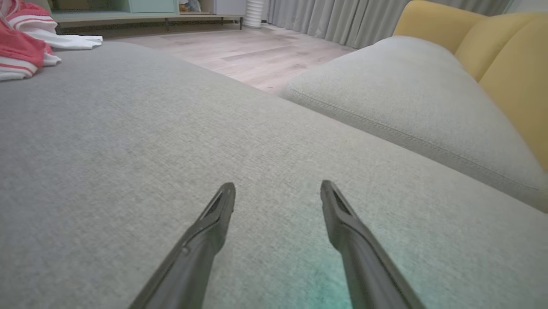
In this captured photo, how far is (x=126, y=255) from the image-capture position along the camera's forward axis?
99 millimetres

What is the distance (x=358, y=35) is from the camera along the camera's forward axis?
302.2 cm

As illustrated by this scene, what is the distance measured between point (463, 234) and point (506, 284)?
35mm

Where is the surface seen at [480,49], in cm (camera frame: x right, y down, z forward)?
(123.1, -73.1, 118.8)

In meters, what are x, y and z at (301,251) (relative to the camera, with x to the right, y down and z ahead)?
(0.014, 0.043, 0.113)

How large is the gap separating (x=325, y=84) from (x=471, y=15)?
2461mm

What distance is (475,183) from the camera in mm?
218

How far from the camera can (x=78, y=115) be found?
176mm

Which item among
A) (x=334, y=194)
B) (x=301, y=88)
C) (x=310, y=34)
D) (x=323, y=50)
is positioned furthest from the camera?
(x=310, y=34)

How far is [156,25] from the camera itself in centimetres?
218.0

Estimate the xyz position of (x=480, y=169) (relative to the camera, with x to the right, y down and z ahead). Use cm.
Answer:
(34.2, -0.4, 33.7)

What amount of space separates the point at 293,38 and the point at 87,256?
3.369 meters

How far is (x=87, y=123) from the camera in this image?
0.555ft

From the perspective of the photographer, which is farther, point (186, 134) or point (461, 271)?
point (186, 134)

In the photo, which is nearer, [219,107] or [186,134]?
[186,134]

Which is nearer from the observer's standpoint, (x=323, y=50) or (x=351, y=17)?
(x=323, y=50)

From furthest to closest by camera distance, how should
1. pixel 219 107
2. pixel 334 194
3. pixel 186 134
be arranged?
1. pixel 219 107
2. pixel 186 134
3. pixel 334 194

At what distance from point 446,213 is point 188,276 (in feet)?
0.599

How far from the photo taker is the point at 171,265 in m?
0.063

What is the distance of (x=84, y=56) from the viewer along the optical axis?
0.959ft

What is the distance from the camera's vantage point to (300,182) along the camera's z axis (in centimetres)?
15.2

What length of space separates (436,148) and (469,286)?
0.316 m

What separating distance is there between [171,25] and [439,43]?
2771 mm
